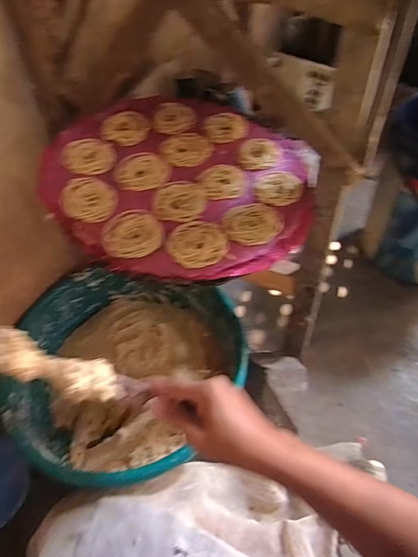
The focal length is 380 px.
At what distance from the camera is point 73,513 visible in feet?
1.787

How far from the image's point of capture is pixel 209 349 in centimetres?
79.7

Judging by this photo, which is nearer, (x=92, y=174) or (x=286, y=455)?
(x=286, y=455)

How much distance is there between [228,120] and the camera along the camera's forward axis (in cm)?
58.5

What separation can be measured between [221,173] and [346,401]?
1.738 ft

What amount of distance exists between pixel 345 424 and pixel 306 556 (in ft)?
0.850

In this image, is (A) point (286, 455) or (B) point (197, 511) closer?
(A) point (286, 455)

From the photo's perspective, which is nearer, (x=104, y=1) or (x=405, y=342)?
(x=104, y=1)

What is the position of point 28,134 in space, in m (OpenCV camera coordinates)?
(-0.303, -0.243, 0.630)

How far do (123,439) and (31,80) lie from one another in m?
0.614

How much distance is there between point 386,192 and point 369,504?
0.731 m

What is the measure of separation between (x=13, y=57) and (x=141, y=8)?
0.818 feet

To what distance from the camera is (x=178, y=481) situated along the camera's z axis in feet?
1.976

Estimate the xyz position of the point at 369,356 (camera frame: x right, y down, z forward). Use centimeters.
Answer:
(34.9, 17.0, 85.4)

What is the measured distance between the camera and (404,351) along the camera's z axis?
2.870ft

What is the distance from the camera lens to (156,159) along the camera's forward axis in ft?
1.770

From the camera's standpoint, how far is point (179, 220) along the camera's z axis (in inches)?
18.97

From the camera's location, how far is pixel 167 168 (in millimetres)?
537

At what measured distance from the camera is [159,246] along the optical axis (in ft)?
1.500

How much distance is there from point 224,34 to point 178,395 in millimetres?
388

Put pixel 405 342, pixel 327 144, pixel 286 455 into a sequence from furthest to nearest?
pixel 405 342, pixel 327 144, pixel 286 455

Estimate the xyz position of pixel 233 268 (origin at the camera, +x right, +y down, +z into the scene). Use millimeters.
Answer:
(28, -12, 448)

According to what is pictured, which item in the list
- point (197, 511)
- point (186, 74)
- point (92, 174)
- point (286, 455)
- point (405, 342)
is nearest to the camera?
point (286, 455)
